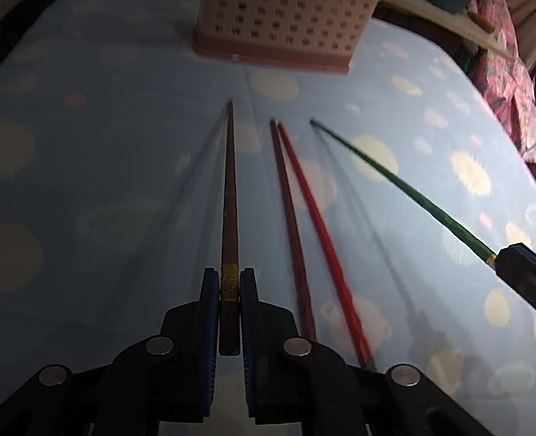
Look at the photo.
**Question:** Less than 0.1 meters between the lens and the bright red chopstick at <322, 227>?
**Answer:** no

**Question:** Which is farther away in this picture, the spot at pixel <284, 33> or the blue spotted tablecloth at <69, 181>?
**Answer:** spot at pixel <284, 33>

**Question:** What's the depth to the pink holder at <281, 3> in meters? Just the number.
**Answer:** 0.297

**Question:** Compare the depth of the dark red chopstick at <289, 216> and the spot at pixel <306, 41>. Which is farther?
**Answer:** spot at pixel <306, 41>

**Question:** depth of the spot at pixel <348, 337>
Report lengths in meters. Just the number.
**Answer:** 0.210

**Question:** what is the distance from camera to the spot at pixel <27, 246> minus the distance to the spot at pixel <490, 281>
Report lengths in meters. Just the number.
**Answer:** -0.092

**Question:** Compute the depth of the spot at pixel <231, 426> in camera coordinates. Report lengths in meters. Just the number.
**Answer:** 0.163

